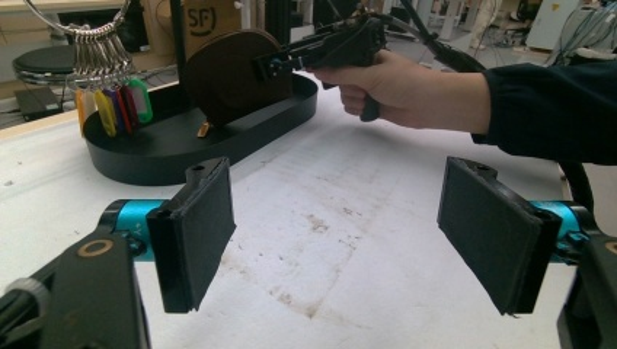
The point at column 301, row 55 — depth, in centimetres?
Approx. 31.0 cm.
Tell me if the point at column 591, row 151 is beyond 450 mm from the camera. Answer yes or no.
No.
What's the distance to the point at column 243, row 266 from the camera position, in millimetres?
Approx. 205 mm.
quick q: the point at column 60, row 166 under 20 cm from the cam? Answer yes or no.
No.
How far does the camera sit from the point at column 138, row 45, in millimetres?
Approx. 2479 mm.
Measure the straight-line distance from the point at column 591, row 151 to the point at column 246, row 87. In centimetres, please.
Approx. 34.0 cm.
